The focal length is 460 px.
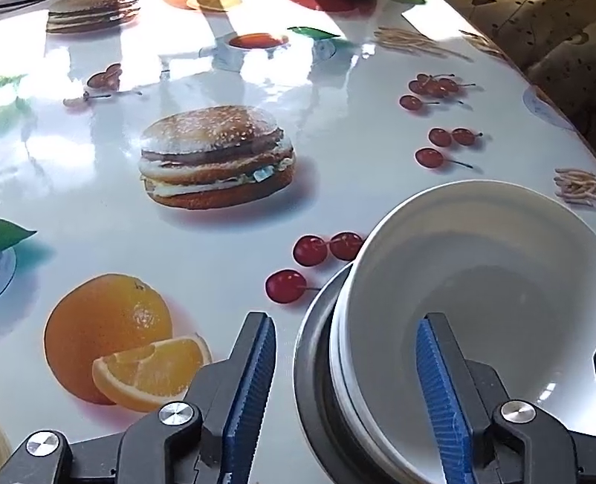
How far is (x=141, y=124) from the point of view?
0.895 ft

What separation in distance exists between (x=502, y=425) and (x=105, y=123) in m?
0.276

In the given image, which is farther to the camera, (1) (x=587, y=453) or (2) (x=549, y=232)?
(2) (x=549, y=232)

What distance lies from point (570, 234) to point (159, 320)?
0.179 m

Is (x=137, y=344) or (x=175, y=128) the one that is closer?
(x=137, y=344)

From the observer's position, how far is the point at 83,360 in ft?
0.619

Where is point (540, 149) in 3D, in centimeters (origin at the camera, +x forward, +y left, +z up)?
(31.8, -19.0, 7.1)

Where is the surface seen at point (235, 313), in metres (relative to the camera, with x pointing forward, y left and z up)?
(0.215, 0.030, -0.034)

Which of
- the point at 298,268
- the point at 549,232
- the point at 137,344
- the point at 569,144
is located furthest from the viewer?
the point at 569,144

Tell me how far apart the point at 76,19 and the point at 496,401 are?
1.338 feet

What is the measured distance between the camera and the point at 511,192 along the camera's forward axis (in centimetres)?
14.9

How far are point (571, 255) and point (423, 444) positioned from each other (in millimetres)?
87

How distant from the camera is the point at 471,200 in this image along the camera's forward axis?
15.0cm

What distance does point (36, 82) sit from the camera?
28.1 centimetres

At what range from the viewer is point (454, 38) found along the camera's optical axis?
39.6 centimetres

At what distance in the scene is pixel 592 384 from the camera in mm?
133

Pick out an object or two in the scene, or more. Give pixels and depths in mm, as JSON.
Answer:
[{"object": "glossy tablecloth", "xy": [197, 61], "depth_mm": 316}]

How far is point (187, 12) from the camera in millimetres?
355
